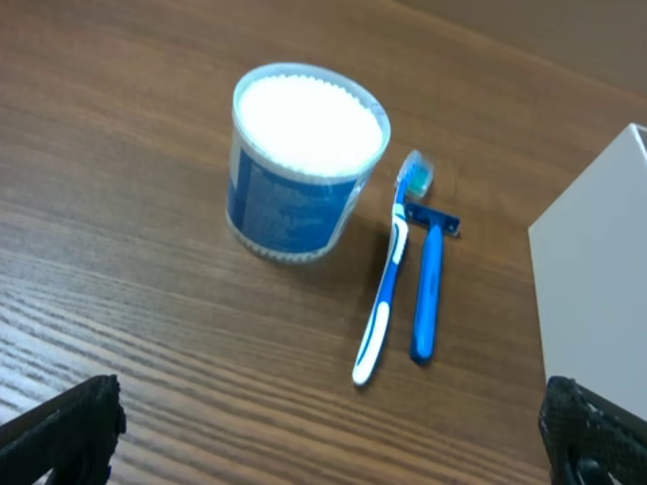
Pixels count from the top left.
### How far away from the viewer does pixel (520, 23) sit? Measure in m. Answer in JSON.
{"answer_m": 0.525}

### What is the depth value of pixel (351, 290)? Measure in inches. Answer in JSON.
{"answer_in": 10.3}

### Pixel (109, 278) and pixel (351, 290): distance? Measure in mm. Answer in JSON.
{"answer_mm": 132}

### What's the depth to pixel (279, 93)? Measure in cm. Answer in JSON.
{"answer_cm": 22.6}

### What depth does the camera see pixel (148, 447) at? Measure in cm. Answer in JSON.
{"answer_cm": 18.8}

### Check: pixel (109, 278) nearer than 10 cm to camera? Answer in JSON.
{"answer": false}

